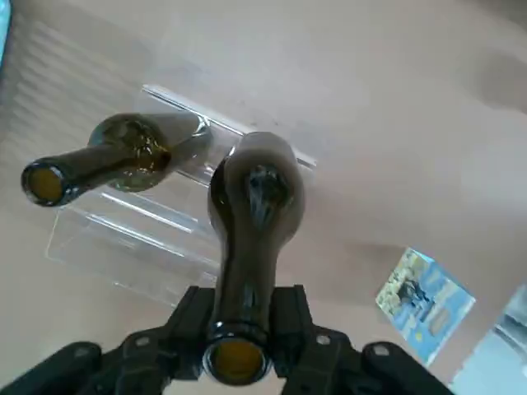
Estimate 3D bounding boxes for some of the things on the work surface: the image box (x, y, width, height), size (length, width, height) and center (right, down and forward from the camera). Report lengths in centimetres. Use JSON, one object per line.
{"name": "blue printed box", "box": [376, 249, 99, 116], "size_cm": [12.2, 3.7, 15.0], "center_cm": [24.7, 16.0, 50.7]}

